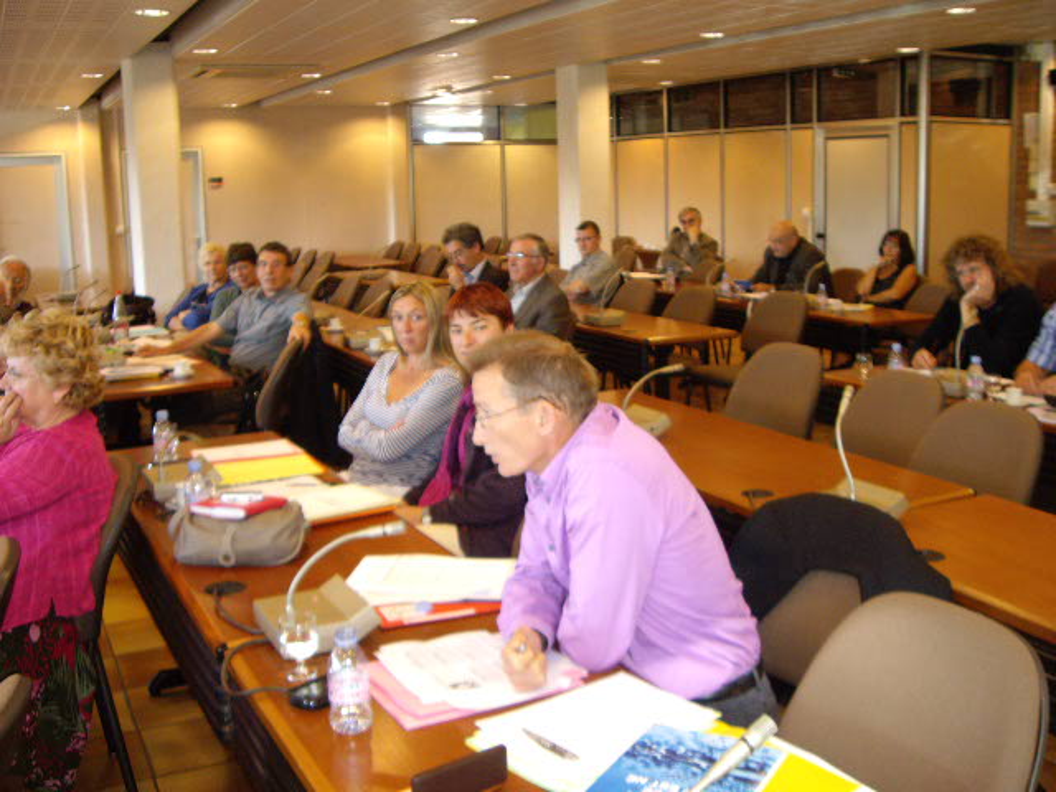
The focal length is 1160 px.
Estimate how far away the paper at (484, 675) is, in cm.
194.0
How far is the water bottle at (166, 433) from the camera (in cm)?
352.4
